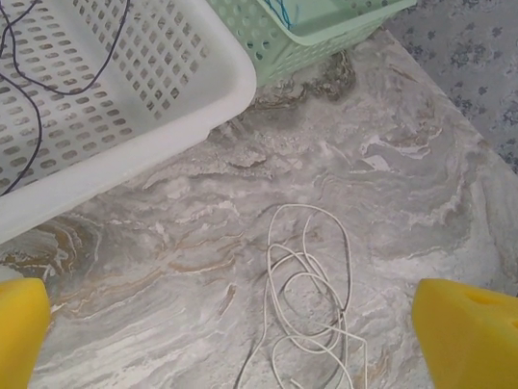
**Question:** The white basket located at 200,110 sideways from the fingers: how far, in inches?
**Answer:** Left 0.6 inches.

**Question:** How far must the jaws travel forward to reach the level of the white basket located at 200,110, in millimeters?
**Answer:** Around 132 millimeters.

